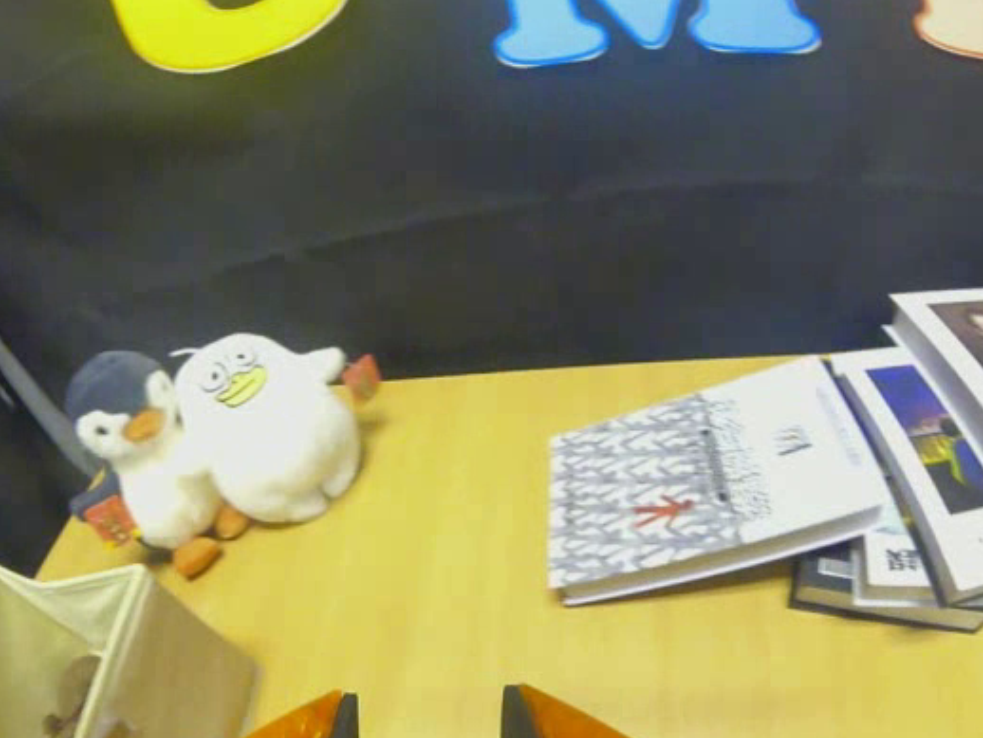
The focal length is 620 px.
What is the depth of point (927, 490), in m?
0.317
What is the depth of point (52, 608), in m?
0.405
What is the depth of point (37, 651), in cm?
43.5
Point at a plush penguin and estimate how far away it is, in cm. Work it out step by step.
Pixel: (266, 416)
Endpoints: (191, 442), (349, 411)
Apparent span = sqrt((349 - 191)^2 + (442 - 411)^2) = 161 px
Actual span: about 14.9 cm
Distance = focal length * actual span / apparent span = 620 * 14.9 / 161 = 57.4 cm
